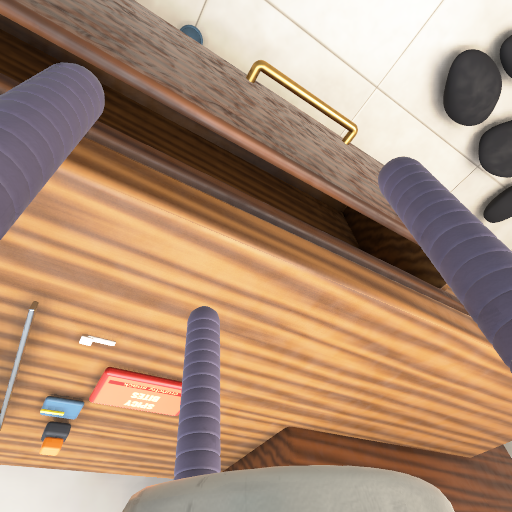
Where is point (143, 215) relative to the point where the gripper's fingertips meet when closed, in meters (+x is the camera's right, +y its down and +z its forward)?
(-0.135, -0.032, 0.285)

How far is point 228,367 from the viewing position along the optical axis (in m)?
0.679

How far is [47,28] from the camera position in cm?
40.2

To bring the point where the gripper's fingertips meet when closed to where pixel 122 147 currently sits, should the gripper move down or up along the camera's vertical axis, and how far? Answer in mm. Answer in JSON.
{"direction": "up", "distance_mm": 130}

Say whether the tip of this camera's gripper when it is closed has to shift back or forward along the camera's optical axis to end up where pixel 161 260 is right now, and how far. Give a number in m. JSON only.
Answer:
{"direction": "forward", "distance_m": 0.336}

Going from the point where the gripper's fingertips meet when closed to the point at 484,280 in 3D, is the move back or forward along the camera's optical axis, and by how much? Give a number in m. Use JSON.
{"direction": "back", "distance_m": 0.061}

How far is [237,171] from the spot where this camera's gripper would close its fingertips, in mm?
855

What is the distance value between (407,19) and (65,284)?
3.912 feet

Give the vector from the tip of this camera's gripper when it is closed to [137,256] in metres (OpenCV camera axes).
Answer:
(-0.159, 0.020, 0.328)

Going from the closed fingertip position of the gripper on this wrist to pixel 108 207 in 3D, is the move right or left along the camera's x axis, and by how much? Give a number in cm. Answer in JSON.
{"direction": "left", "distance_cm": 17.5}

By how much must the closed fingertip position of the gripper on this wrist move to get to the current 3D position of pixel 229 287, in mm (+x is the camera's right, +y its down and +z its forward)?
(-33, 70, 385)

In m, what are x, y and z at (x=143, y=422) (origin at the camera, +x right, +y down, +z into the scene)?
(-0.276, 0.409, 0.810)

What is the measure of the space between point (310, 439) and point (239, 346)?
0.467m

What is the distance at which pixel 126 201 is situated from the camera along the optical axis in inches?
16.09

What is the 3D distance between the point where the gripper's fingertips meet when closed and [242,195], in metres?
0.407

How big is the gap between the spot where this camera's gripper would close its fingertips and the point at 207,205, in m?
0.347

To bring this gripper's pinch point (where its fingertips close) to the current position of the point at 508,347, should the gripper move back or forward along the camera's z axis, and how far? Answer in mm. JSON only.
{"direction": "back", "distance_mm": 69}

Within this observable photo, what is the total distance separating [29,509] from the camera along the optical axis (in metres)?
1.077

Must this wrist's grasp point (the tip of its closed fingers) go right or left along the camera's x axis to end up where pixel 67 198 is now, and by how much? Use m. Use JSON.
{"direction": "left", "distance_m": 0.219}

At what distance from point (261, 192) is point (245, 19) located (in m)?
0.520
